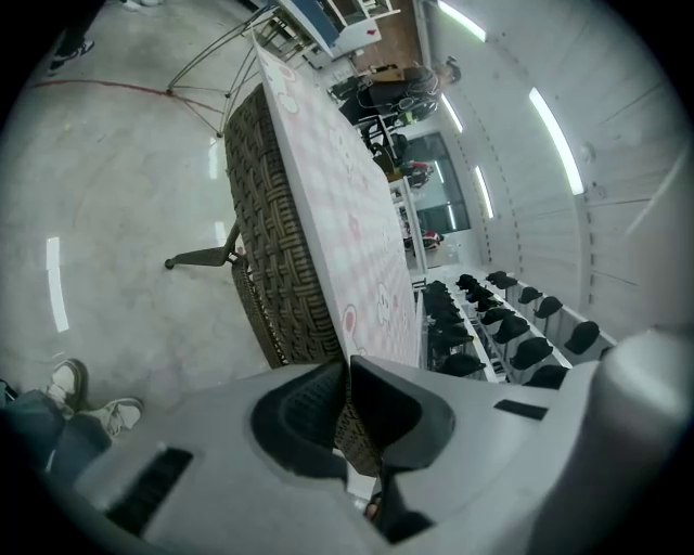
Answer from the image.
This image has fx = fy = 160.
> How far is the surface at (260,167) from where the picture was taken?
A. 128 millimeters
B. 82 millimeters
B.
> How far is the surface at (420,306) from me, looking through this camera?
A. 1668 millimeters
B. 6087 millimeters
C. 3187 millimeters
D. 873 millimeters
A.
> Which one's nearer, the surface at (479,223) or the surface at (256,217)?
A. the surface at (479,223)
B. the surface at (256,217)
B.
